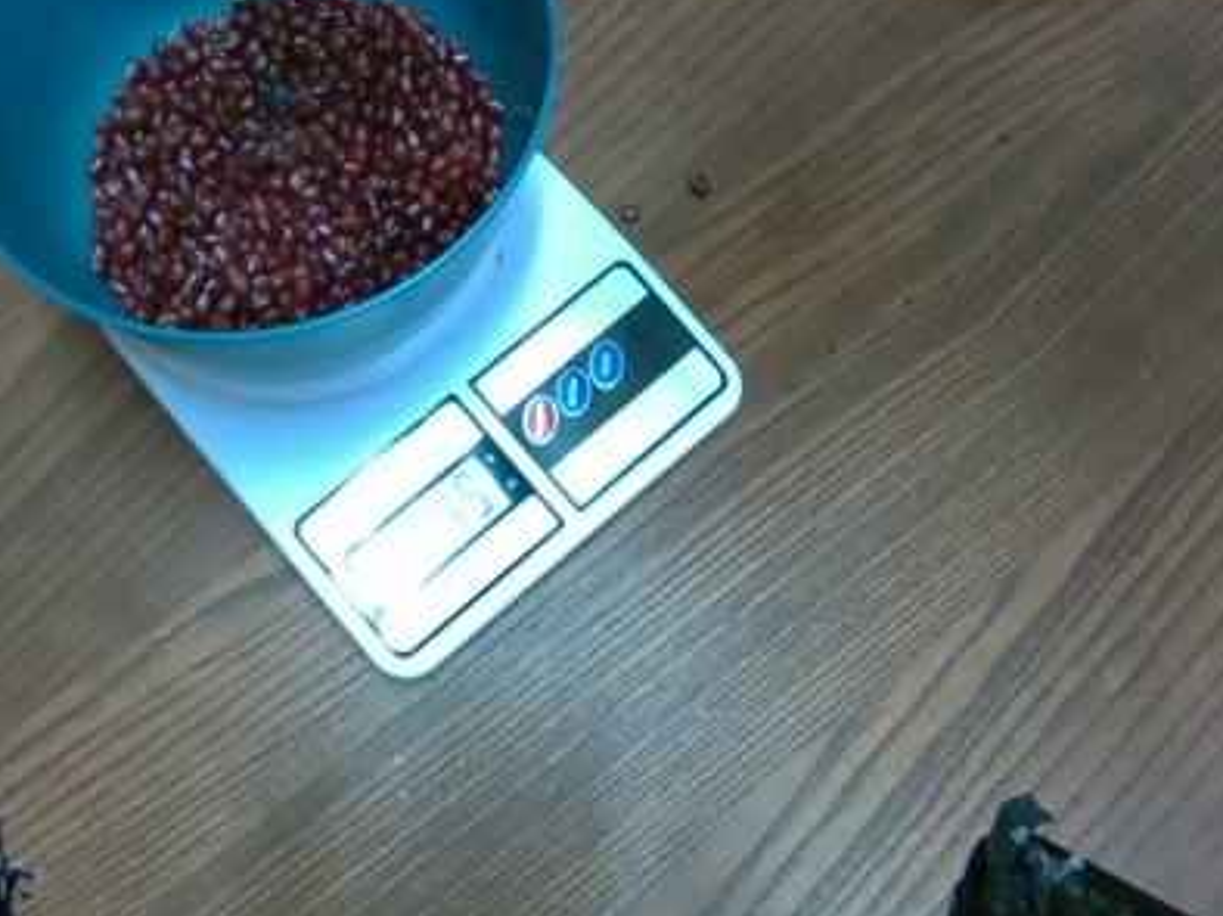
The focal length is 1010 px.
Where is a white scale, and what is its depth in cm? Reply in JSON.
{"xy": [436, 458], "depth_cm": 32.6}
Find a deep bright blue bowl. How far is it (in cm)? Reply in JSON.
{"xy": [48, 20], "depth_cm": 29.9}
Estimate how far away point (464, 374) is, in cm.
33.2
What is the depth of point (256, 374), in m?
0.298
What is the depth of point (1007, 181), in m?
0.367
